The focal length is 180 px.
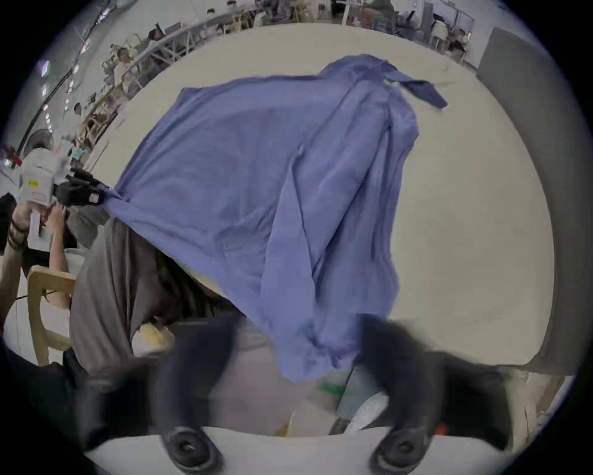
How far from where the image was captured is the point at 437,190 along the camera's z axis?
7.64 inches

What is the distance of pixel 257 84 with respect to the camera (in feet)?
0.825
